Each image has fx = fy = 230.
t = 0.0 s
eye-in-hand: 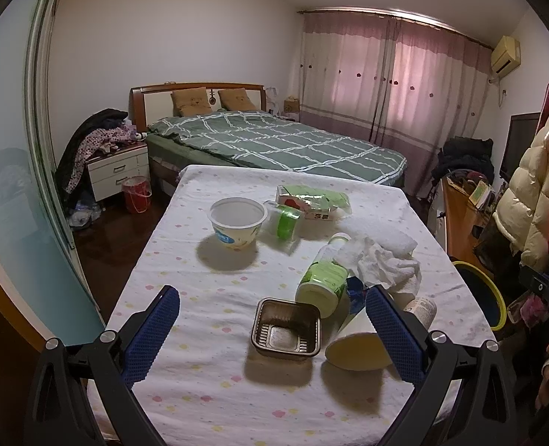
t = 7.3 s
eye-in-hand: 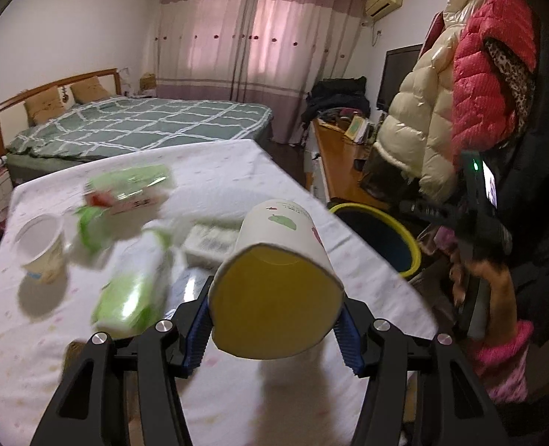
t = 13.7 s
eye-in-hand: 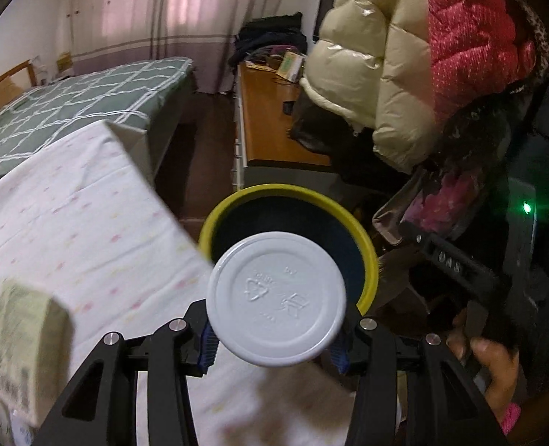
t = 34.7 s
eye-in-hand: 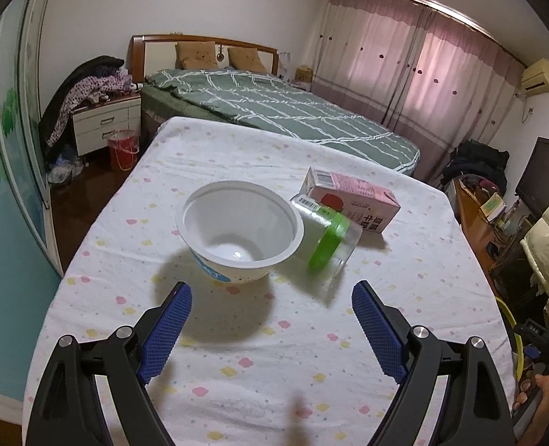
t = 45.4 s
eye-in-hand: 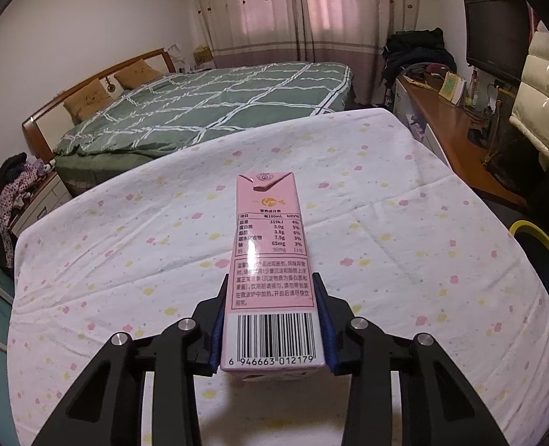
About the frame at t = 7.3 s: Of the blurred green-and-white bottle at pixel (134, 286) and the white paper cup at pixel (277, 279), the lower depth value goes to the white paper cup.
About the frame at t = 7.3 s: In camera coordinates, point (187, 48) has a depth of 93.0 inches.
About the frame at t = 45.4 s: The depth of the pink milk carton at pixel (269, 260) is 4.0 inches.
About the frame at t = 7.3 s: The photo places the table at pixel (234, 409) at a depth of 5.6 inches.
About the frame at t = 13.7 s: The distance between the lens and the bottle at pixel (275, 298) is 3.3 inches.
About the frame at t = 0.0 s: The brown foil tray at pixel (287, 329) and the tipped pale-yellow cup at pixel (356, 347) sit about 3.6 inches from each other.
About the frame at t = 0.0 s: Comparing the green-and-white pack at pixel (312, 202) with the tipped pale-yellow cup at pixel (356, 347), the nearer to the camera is the tipped pale-yellow cup.
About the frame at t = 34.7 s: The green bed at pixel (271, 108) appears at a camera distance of 53.9 inches.
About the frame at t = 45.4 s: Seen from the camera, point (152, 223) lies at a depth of 7.9 inches.
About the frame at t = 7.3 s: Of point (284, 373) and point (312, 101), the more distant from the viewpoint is point (312, 101).
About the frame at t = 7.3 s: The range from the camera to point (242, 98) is 109.4 inches.
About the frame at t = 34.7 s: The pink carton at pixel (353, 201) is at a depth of 9.9 inches.
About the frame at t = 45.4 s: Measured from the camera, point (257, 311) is 3.3 inches away.
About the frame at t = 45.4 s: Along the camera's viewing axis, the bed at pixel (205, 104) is 42.0 inches out.
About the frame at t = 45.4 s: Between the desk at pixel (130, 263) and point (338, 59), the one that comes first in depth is the desk at pixel (130, 263).
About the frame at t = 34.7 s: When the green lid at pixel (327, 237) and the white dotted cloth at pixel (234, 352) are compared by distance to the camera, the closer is the white dotted cloth.
